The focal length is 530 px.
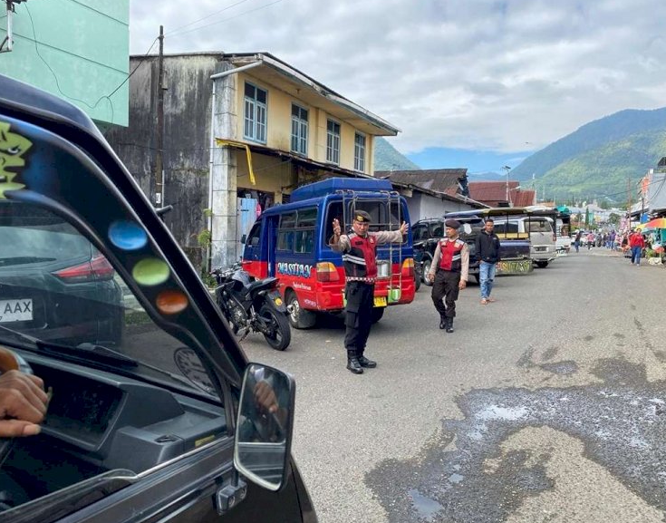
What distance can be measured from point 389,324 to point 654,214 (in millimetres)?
31095

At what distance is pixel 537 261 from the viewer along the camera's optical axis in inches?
870

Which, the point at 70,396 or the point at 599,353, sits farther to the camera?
the point at 599,353

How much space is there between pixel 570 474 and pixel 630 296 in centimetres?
1038

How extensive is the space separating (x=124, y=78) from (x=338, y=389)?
8.70 m

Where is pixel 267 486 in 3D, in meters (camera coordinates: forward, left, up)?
(1.26, 0.15, -0.53)

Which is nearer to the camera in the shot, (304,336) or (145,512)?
(145,512)

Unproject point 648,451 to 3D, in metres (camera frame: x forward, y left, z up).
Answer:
(4.09, -2.41, -1.46)

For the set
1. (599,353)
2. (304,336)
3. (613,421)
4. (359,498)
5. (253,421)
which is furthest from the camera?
(304,336)

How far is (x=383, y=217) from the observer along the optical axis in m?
8.93

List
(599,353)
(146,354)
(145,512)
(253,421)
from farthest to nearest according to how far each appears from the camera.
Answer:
(599,353) > (146,354) > (253,421) > (145,512)

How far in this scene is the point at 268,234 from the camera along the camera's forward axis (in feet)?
32.9

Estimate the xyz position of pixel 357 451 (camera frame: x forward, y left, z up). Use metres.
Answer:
(4.13, -0.19, -1.47)

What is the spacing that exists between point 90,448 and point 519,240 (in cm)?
1761

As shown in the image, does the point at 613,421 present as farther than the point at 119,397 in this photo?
Yes

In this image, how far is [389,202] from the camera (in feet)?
28.4

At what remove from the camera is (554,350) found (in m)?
7.24

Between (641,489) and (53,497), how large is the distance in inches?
146

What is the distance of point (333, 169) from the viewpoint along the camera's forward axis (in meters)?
16.5

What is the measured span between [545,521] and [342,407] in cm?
226

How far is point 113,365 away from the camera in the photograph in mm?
1677

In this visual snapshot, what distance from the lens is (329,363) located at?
674cm

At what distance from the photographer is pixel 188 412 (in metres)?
1.57
